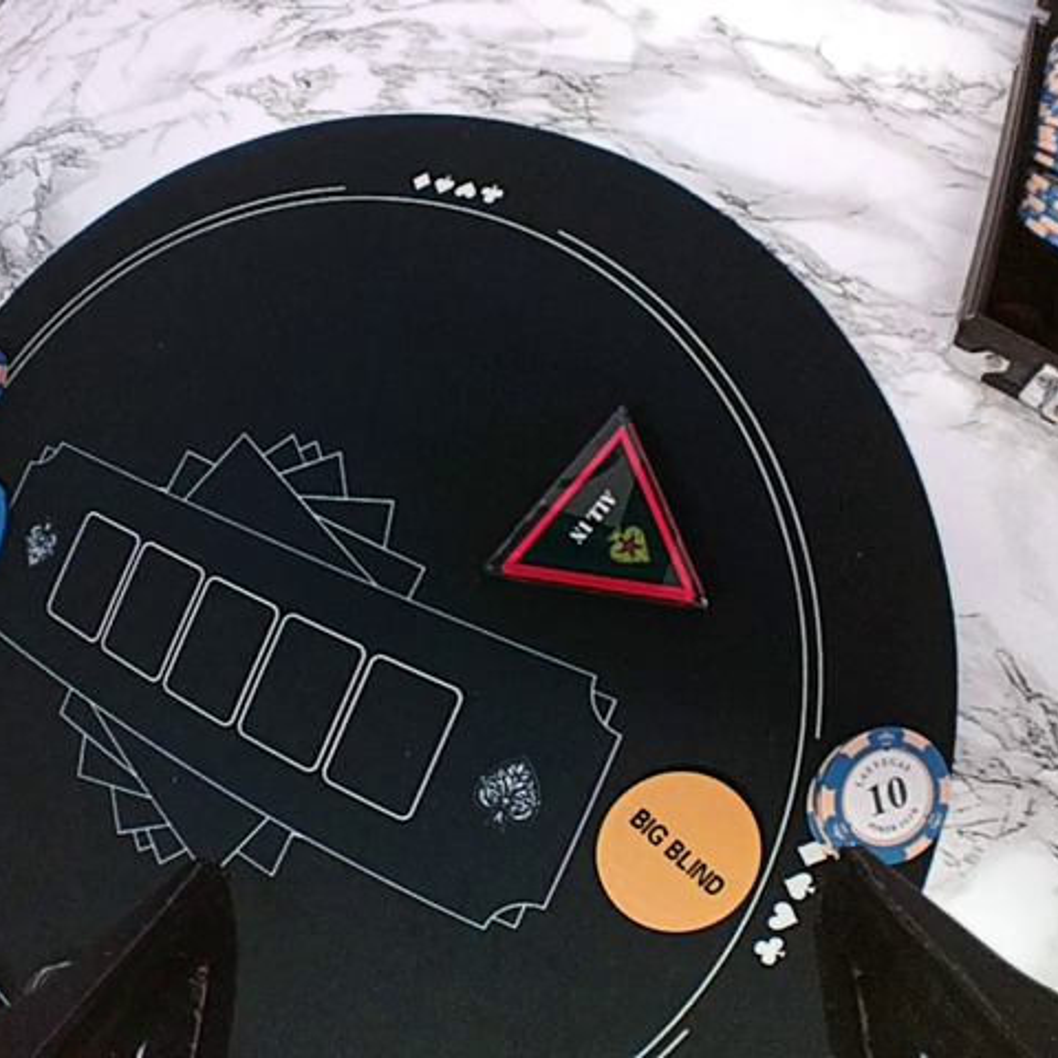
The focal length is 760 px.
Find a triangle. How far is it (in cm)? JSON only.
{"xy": [600, 534], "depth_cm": 23.5}
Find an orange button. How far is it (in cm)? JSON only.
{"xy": [679, 838], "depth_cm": 20.7}
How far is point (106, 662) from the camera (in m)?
0.257
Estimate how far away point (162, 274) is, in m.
0.308
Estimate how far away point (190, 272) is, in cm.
30.5
